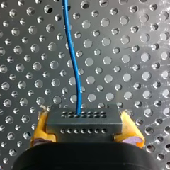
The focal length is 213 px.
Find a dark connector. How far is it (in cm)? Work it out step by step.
Location: (85, 123)
Opposite edges: (46, 125), (121, 122)
Size in the image = √((121 − 46)² + (125 − 122)²) = 75 px
Physical size ≈ 4.1 cm
Depth = focal length × physical size ÷ size in the image = 213 × 4.1 ÷ 75 = 11.6 cm
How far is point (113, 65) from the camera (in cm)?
23.3
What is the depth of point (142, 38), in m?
0.226
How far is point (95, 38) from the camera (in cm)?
23.1
